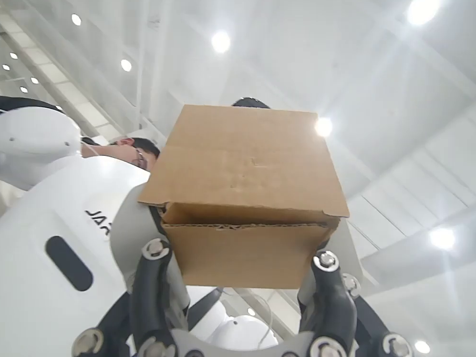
the small brown corrugated cardboard carton distance from viewpoint	9.5 centimeters.
breadth of the small brown corrugated cardboard carton	8.5 centimeters.
